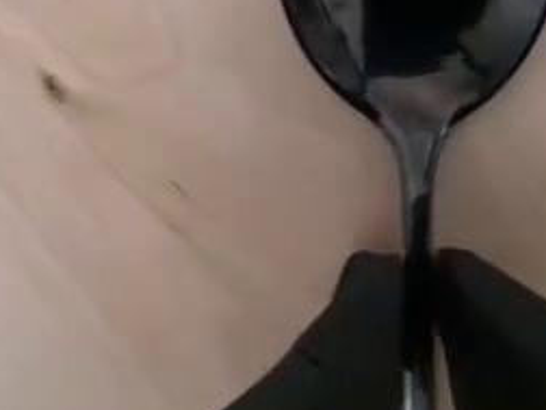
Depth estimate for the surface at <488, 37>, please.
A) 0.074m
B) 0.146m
A) 0.074m
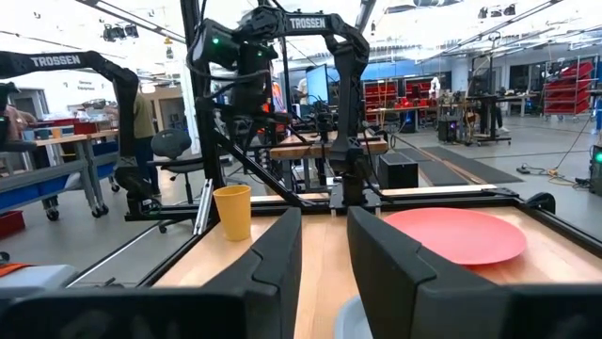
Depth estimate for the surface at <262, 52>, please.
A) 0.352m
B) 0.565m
B) 0.565m
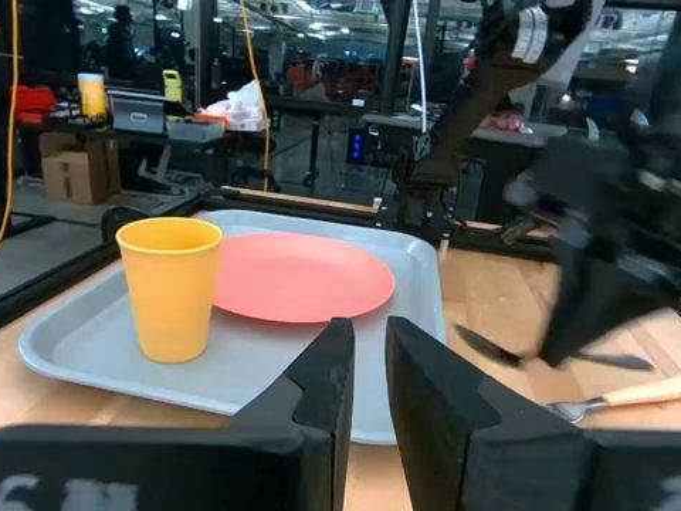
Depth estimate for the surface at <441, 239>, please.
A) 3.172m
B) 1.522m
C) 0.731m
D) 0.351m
C) 0.731m
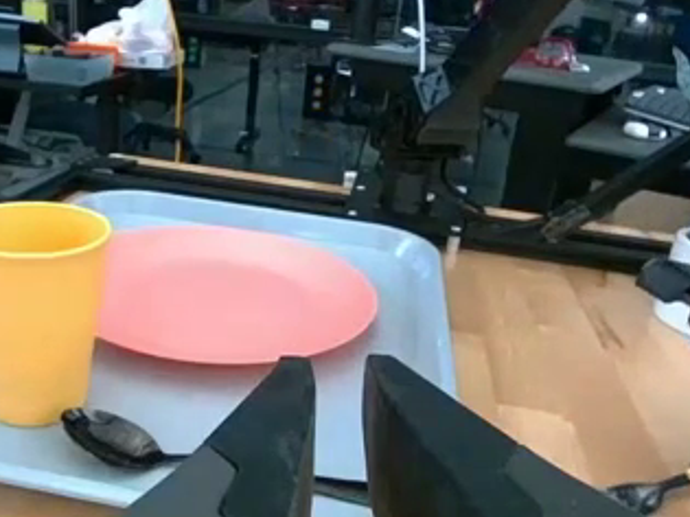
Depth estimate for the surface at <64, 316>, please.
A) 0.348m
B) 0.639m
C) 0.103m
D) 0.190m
A) 0.348m
